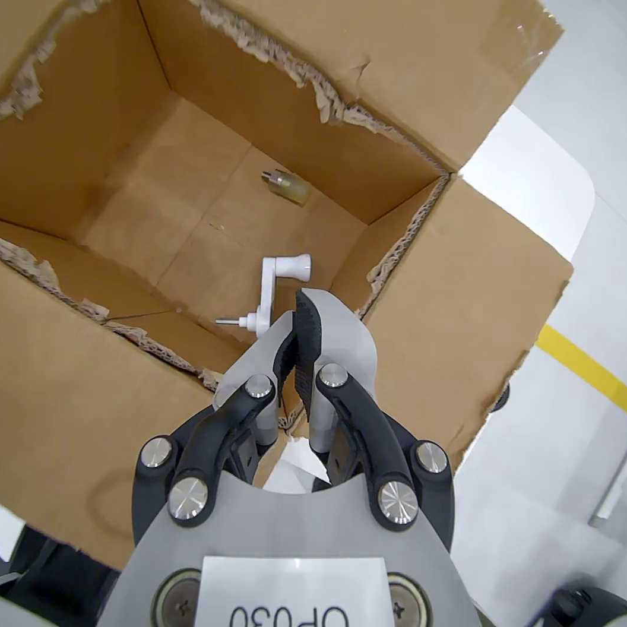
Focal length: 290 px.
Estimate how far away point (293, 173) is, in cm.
34.8
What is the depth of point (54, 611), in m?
0.474
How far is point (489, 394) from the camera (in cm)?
21.1
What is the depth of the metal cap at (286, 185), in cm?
35.7
